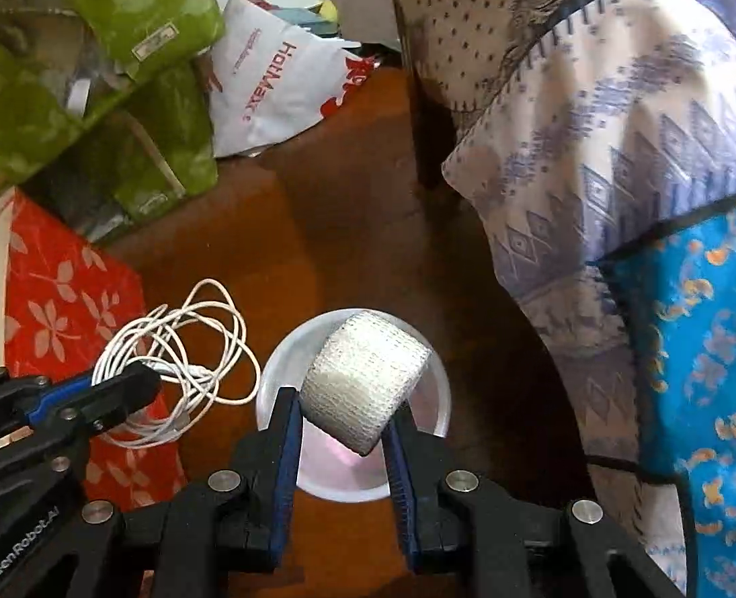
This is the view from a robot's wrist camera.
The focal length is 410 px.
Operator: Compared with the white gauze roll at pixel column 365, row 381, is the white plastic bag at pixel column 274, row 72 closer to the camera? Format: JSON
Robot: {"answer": false}
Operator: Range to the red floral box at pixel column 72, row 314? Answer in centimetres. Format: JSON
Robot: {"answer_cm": 45.1}
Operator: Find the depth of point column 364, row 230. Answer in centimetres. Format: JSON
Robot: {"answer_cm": 66.3}
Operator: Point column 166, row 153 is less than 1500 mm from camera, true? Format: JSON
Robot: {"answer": true}
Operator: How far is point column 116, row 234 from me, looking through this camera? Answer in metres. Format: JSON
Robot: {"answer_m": 0.739}
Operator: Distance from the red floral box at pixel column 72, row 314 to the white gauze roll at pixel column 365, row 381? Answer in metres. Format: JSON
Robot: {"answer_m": 0.523}
